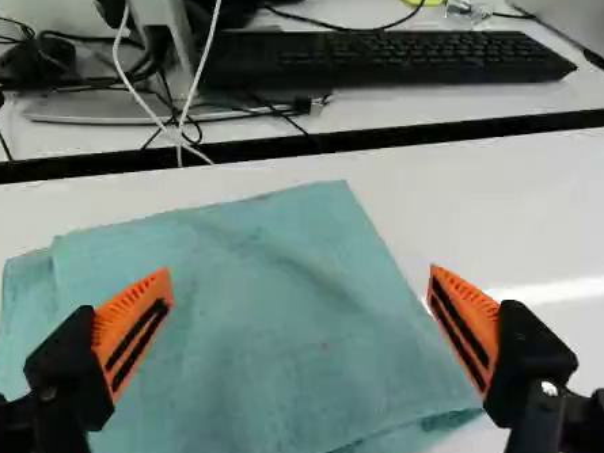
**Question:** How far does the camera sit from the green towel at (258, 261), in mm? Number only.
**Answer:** 224

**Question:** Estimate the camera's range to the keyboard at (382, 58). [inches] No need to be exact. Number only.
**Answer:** 14

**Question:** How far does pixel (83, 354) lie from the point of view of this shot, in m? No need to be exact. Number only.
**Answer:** 0.11

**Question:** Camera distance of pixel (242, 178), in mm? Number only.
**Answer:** 298

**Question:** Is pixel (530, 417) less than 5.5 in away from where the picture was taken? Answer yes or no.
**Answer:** yes

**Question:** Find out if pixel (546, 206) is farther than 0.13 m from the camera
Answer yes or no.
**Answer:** yes

